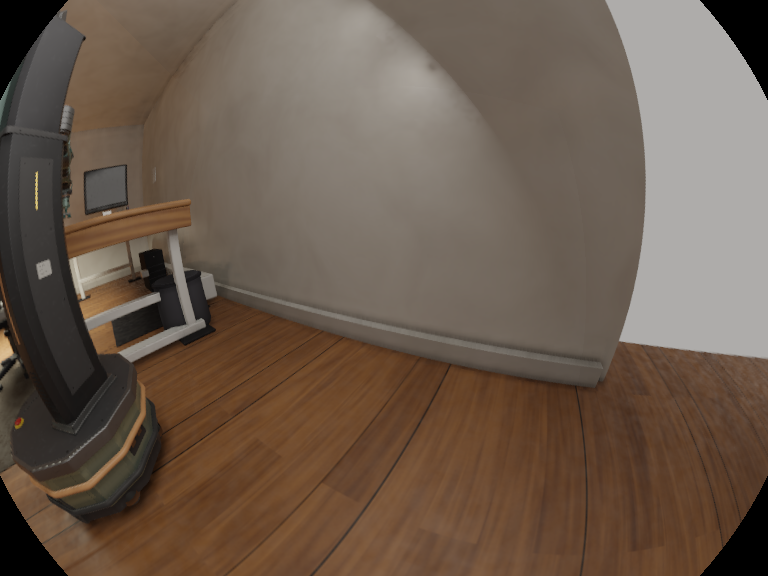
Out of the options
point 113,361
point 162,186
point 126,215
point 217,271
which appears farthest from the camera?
point 162,186

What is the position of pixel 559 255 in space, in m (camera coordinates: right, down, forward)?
(0.581, -0.108, 0.712)

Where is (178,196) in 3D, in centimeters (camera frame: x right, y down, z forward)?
(-212.7, -94.7, 195.2)

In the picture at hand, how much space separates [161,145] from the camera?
2.048m

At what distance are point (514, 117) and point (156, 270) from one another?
3.122 meters

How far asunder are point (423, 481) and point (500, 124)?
1.063m

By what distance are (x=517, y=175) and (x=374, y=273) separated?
2.222ft

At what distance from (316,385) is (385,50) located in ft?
4.429

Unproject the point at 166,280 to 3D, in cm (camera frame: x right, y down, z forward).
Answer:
(-125.9, -4.3, 111.9)

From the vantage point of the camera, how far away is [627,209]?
1.776 feet

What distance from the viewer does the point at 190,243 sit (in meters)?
2.001

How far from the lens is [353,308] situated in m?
1.195

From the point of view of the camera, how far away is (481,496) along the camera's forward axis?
17.03 inches

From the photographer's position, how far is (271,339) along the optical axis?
1178 mm

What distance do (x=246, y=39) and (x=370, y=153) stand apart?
4.989 feet

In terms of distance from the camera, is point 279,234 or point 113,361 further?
point 279,234

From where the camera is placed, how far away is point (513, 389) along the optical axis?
787 mm

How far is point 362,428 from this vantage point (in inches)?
26.67

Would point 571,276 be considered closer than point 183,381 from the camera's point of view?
Yes

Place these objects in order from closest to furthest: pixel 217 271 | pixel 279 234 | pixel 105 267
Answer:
1. pixel 279 234
2. pixel 217 271
3. pixel 105 267

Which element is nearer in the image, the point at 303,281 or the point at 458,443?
the point at 458,443

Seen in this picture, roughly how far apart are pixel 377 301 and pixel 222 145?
5.102 feet

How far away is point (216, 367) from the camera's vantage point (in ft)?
3.028
